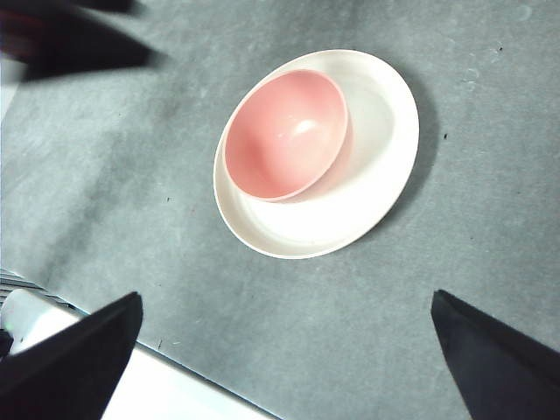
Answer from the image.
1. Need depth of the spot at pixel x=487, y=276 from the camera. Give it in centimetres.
27.7 centimetres
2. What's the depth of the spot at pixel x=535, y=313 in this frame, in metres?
0.258 metres
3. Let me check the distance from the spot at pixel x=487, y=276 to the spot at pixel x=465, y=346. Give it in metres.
0.199 metres
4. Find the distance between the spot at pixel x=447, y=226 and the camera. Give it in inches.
11.8 inches
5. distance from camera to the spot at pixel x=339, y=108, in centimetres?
33.0 centimetres
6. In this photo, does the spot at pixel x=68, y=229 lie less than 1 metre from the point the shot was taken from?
yes
